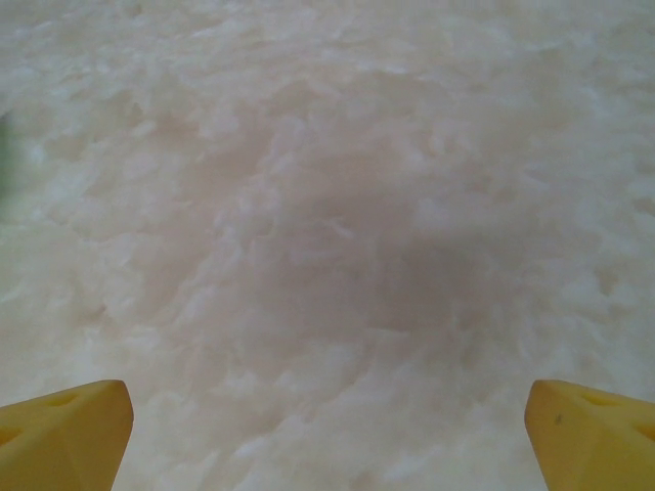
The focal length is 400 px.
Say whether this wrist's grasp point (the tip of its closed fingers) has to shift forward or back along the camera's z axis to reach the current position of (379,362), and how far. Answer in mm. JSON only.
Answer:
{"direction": "forward", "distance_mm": 102}

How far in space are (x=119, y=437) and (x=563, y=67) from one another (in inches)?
11.58

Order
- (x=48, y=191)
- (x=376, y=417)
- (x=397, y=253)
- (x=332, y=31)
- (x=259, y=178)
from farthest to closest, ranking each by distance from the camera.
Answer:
1. (x=332, y=31)
2. (x=48, y=191)
3. (x=259, y=178)
4. (x=397, y=253)
5. (x=376, y=417)

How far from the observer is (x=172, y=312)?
0.221 meters

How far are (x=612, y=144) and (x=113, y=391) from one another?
0.263 m

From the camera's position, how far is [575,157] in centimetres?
22.3

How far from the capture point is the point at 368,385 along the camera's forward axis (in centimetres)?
19.2

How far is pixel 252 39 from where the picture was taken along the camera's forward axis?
298mm

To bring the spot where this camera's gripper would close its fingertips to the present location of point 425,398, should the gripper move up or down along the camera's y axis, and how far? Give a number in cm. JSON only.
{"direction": "down", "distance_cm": 3.4}

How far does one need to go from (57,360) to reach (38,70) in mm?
244

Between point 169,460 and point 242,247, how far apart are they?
11.3cm

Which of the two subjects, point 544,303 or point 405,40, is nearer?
point 544,303

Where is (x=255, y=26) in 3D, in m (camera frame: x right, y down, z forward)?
(-0.055, -0.170, 0.303)

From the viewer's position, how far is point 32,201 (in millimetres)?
267

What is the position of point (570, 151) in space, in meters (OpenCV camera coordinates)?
(0.137, -0.055, 0.224)

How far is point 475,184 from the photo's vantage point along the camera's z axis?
22.5cm

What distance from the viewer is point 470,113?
24.4cm

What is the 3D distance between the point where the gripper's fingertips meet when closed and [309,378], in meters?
0.108

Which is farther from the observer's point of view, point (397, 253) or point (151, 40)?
point (151, 40)

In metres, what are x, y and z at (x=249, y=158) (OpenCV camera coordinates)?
(-0.050, -0.058, 0.255)

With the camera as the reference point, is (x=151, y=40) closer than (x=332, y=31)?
No

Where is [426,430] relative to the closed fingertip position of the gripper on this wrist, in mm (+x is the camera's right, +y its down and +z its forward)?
(44, 46, 87)

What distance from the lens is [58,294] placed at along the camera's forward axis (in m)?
0.236

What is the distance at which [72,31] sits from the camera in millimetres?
334

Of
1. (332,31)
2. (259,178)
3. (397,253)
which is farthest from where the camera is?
(332,31)

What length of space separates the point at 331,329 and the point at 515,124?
0.162 m
